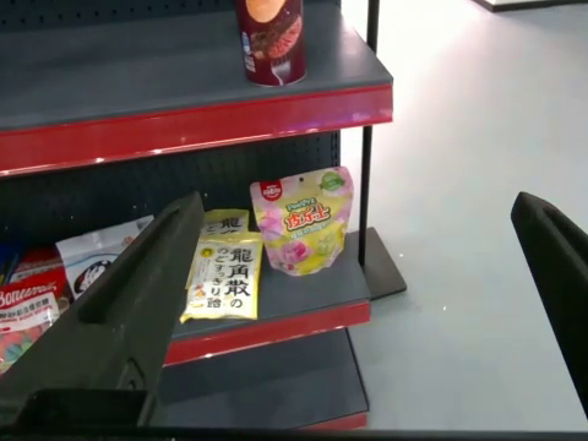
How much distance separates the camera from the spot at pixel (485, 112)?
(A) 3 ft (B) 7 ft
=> B
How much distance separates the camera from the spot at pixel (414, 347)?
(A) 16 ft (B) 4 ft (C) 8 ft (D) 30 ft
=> B
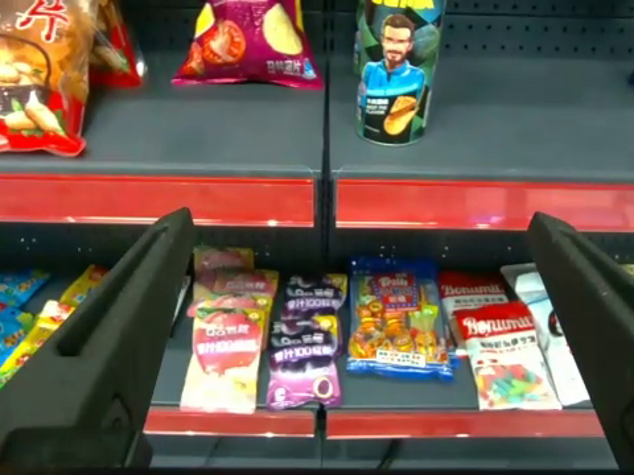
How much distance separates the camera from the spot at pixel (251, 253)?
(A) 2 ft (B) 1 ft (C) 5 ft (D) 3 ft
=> D
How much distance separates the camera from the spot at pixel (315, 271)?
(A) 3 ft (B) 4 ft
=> A
